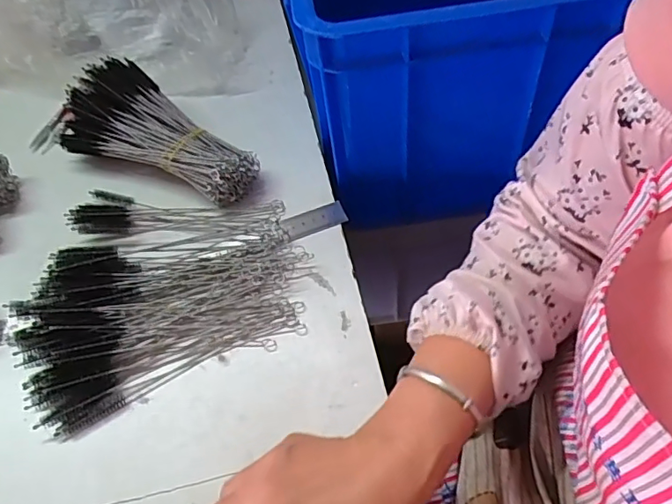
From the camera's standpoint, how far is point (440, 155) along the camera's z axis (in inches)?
20.26

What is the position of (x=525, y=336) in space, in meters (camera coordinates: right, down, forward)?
(0.112, 0.050, 0.317)

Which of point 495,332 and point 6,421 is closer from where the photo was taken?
point 495,332

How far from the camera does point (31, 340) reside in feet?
1.384

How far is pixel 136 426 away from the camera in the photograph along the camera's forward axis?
40.4 cm

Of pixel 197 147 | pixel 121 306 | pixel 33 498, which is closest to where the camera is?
pixel 33 498

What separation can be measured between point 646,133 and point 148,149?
0.426m

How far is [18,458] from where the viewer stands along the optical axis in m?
0.395

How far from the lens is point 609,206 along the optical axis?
11.71 inches

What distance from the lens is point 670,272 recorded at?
0.219 meters

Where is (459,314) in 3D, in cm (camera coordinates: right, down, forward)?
(7.6, 3.8, 33.1)

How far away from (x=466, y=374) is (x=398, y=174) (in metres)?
0.254

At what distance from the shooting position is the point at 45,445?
1.309 feet

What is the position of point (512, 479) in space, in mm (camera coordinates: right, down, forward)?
(120, 155, 366)

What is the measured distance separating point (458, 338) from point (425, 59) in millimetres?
225

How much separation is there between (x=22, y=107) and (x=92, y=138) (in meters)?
0.161

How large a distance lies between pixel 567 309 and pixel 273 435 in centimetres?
22.0

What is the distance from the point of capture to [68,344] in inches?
16.45

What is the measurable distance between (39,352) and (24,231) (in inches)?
6.77

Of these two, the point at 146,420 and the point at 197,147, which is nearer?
the point at 146,420

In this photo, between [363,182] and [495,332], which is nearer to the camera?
[495,332]

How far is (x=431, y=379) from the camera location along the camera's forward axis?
1.044ft

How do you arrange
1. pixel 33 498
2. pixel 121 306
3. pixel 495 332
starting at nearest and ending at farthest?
pixel 495 332 → pixel 33 498 → pixel 121 306
